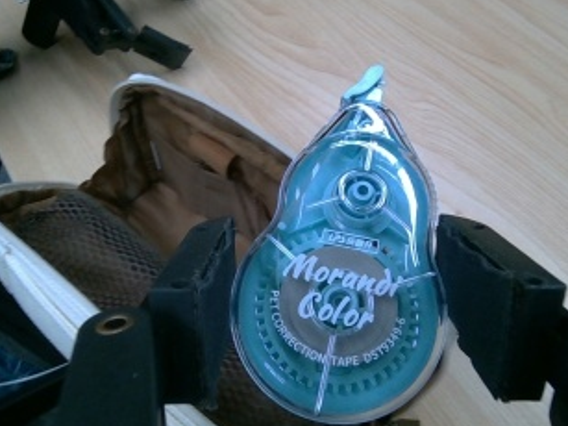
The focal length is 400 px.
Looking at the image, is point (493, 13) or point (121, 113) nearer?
point (121, 113)

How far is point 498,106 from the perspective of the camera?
0.293 m

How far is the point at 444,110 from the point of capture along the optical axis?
0.296m

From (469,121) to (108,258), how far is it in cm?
25.6

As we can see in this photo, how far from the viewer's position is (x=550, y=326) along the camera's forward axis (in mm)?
63

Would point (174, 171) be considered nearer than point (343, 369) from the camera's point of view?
No

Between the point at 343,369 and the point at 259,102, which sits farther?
the point at 259,102

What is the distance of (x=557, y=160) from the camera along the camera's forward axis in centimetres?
26.9

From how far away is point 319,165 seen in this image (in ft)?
0.282

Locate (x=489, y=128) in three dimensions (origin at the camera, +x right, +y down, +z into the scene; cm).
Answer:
(15.0, -6.1, 28.6)

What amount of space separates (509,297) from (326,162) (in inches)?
1.70

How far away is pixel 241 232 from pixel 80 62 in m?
0.234

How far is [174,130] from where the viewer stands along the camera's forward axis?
0.217 metres

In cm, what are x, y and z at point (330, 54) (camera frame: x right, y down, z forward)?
(3.9, -13.1, 33.1)

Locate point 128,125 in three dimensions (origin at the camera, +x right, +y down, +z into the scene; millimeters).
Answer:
(-88, -50, 232)

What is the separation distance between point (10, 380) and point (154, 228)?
0.486ft

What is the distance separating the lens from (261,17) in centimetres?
35.9

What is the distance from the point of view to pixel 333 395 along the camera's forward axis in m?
0.078

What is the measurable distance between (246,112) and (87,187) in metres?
0.131

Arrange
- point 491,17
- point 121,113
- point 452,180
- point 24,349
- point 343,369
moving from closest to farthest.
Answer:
point 343,369
point 121,113
point 452,180
point 24,349
point 491,17

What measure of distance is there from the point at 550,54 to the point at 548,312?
333mm

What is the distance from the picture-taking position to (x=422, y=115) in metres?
0.296

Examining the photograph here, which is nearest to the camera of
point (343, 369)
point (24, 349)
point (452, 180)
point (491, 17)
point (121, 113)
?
point (343, 369)
